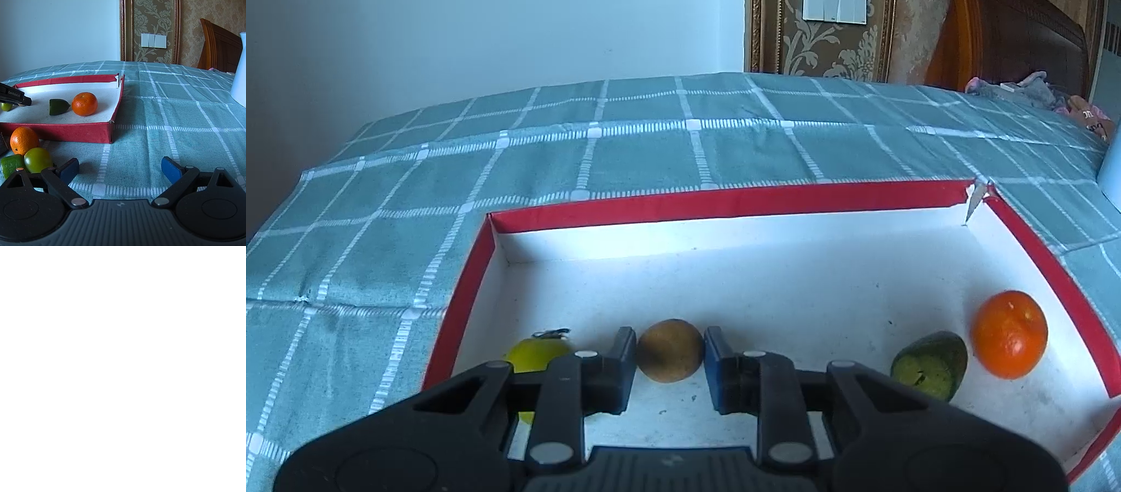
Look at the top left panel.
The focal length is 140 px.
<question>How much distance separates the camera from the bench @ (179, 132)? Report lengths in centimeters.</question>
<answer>Approximately 20.2 cm.</answer>
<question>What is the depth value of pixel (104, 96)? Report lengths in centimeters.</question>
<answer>Approximately 29.3 cm.</answer>
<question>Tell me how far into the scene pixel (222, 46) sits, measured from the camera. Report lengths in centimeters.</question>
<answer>Approximately 79.3 cm.</answer>
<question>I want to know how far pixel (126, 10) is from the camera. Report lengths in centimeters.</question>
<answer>Approximately 61.4 cm.</answer>
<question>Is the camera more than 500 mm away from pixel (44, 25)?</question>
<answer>Yes.</answer>
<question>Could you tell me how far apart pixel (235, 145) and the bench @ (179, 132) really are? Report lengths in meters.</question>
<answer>Approximately 0.104 m.</answer>
